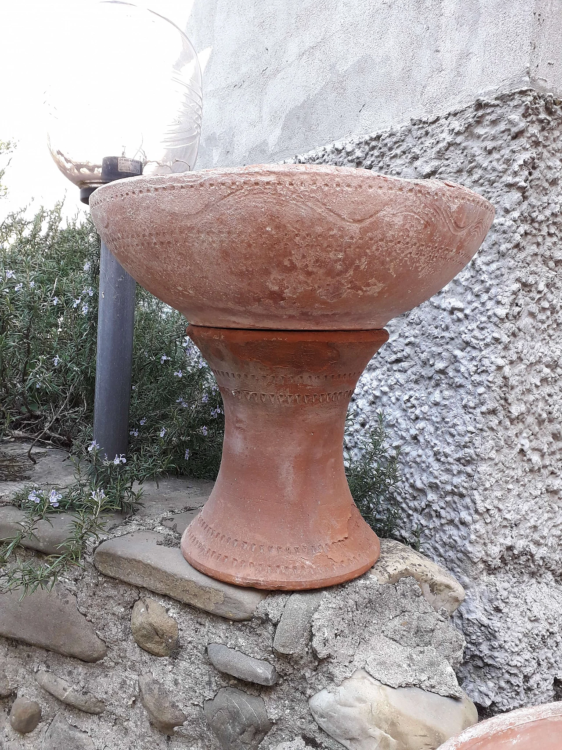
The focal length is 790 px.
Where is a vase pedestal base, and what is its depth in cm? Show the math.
Pixel: (282, 460)
Edges: (278, 588), (289, 332)
Span in pixels = √((289 - 278)² + (588 - 332)²) = 256 px
Real span ≈ 35.7 cm
Distance = focal length × real span / span in pixels = 790 × 35.7 / 256 = 110.2 cm
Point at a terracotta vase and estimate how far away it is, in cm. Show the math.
Pixel: (288, 336)
Edges: (275, 588), (293, 165)
Span in pixels = √((293 - 275)² + (588 - 165)²) = 423 px
Real span ≈ 53.3 cm
Distance = focal length × real span / span in pixels = 790 × 53.3 / 423 = 99.5 cm
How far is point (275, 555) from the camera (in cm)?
107.4
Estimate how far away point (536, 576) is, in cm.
131.4
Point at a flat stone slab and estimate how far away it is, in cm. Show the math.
Pixel: (173, 576)
Edges: (99, 545), (254, 609)
Span in pixels = √((254 - 99)² + (609 - 545)²) = 168 px
Real span ≈ 23.6 cm
Distance = focal length × real span / span in pixels = 790 × 23.6 / 168 = 111.0 cm
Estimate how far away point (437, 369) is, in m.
1.34
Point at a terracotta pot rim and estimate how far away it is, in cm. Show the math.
Pixel: (288, 172)
Edges: (99, 187), (491, 205)
Span in pixels = √((491 - 99)² + (205 - 187)²) = 392 px
Real span ≈ 44.8 cm
Distance = focal length × real span / span in pixels = 790 × 44.8 / 392 = 90.3 cm
